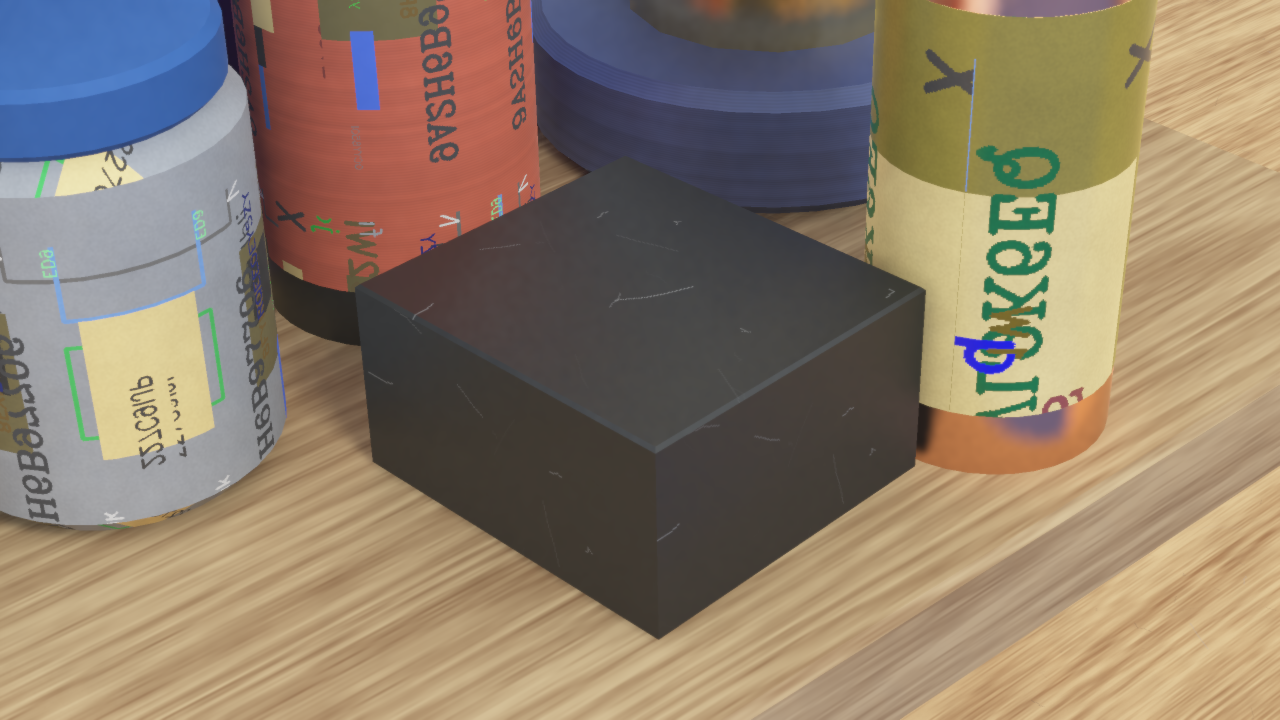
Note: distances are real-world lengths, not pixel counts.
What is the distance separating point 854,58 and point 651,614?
0.653 ft

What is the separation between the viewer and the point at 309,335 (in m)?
0.525

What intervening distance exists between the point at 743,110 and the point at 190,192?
172mm

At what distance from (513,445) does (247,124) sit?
8.5cm

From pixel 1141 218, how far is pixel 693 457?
202mm

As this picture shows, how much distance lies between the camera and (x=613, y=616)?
1.425 ft

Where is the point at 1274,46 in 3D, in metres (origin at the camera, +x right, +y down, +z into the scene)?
(0.653, -0.323, 2.251)

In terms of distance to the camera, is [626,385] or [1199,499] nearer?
[626,385]

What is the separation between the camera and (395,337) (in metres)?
0.451

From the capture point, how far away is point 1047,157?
1.413 feet

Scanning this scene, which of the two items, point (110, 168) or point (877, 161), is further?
point (877, 161)

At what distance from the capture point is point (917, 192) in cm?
44.4

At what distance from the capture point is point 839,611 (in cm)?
43.4

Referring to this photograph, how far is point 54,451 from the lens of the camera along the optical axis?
443mm

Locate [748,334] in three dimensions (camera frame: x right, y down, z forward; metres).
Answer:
(0.022, -0.005, 0.435)

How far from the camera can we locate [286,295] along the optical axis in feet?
1.725

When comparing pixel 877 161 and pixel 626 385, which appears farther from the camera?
pixel 877 161

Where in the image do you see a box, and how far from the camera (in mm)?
[642,386], 420 mm
